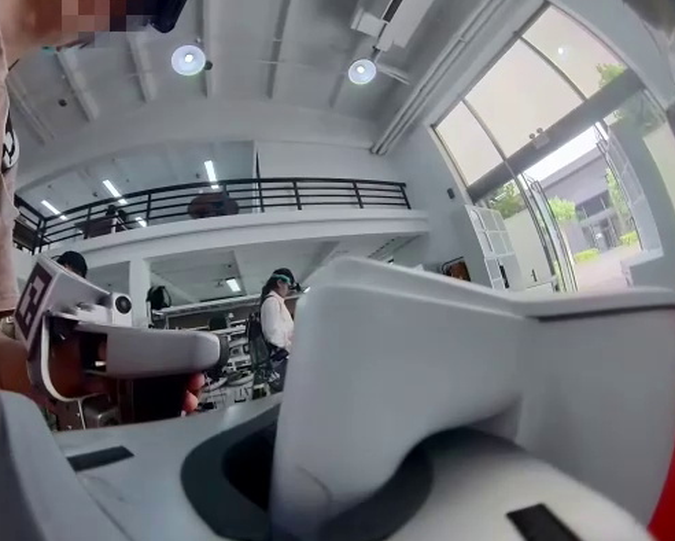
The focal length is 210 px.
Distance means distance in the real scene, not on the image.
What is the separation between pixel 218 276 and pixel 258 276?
0.891 m

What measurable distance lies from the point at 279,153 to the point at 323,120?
128.9 cm

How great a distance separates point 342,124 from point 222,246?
11.460ft

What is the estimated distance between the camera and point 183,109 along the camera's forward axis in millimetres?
2774

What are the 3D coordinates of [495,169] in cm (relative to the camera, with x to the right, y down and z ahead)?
(246.9, -156.9, 267.6)

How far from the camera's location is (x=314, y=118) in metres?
3.701

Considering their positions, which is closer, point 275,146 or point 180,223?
point 180,223

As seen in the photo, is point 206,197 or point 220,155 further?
point 220,155

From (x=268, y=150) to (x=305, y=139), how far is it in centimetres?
74.1

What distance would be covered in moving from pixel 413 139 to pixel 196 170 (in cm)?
474.1

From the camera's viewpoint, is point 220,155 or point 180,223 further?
point 220,155

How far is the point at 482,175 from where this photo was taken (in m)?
2.941

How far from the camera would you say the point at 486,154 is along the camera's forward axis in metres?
2.789

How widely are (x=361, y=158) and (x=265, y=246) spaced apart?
104.85 inches

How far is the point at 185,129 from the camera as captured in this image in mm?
2833

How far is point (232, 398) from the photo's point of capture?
82.17 inches

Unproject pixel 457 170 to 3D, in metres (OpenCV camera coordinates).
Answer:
(2.135, -1.759, 3.271)

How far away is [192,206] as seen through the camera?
267.9 centimetres

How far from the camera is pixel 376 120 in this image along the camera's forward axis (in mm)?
4194

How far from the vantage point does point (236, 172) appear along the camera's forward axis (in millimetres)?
4385

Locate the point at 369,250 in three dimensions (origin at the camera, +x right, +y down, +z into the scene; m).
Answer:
(0.716, -0.442, 4.580)
